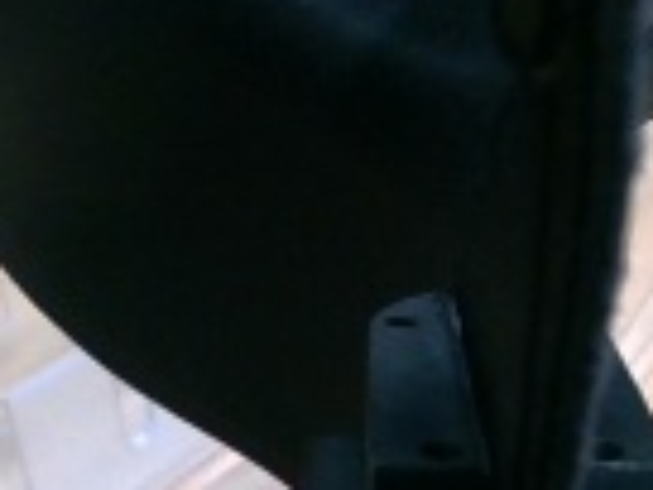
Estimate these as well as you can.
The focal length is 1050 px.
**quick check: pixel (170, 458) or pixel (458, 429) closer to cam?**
Pixel (458, 429).

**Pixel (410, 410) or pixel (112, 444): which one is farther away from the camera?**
Pixel (112, 444).

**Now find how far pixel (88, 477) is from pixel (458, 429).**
About 296 mm.

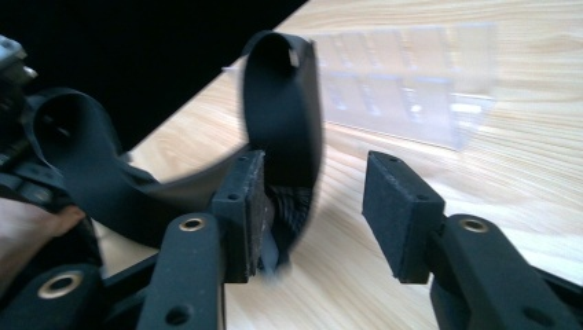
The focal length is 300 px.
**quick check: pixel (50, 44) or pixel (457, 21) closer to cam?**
Pixel (457, 21).

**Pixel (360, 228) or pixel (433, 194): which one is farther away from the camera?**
Pixel (360, 228).

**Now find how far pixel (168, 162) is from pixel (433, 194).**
About 422 mm.

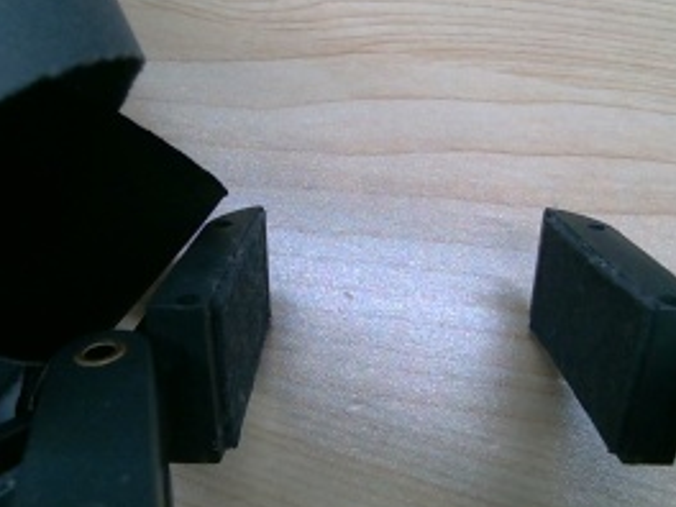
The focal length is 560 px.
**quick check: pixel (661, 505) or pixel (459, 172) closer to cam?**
Pixel (661, 505).

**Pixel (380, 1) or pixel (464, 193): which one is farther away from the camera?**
Pixel (380, 1).

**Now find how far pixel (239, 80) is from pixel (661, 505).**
About 127 mm.

